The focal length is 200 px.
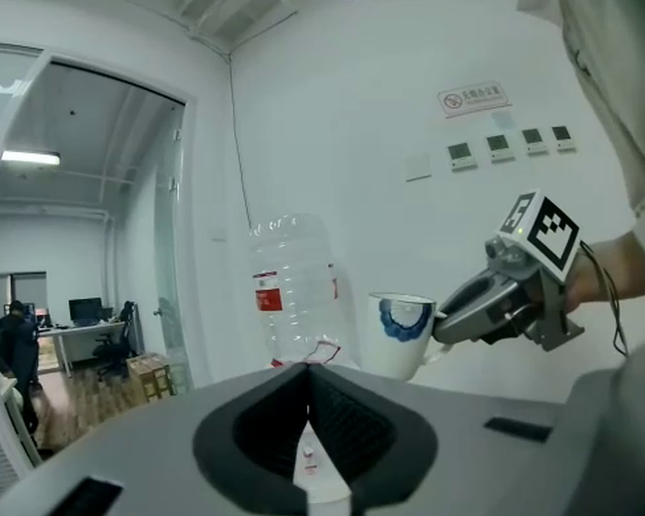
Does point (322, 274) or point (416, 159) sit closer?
point (322, 274)

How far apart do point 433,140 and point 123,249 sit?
4312 millimetres

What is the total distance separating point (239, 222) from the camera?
1.01m

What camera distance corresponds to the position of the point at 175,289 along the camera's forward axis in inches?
32.92

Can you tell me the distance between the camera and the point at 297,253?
1.683ft

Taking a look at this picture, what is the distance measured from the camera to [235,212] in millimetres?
1033

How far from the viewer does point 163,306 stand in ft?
3.48

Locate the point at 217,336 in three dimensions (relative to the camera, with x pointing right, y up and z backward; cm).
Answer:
(-54.4, -41.5, -91.7)

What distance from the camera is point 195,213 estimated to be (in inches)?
36.31

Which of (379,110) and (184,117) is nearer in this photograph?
(379,110)

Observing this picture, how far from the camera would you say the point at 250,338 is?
977 millimetres

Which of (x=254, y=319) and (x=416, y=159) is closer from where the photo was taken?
(x=416, y=159)

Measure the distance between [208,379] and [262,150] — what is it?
1.23 meters

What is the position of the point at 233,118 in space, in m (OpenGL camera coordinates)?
(-0.553, 0.923, -1.082)

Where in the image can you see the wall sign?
(472, 98)

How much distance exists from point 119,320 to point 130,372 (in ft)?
5.17

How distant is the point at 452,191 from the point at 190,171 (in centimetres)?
121.2

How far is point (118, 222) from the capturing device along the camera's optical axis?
2.69 m
